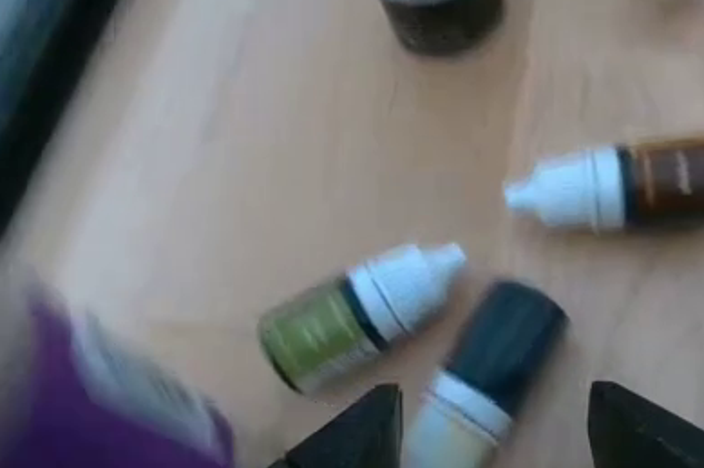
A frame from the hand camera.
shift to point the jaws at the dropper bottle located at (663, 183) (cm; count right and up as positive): [3.5, 3.7]
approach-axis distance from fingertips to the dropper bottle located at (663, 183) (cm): 2.1
